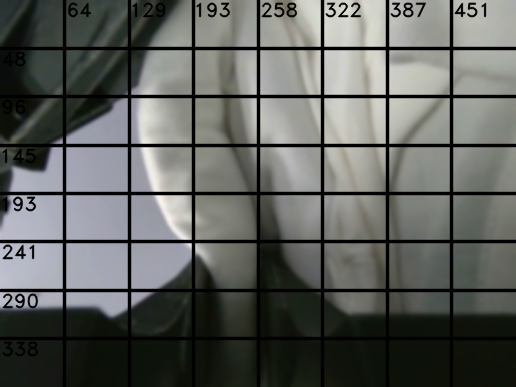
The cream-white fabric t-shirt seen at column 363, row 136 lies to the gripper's right.
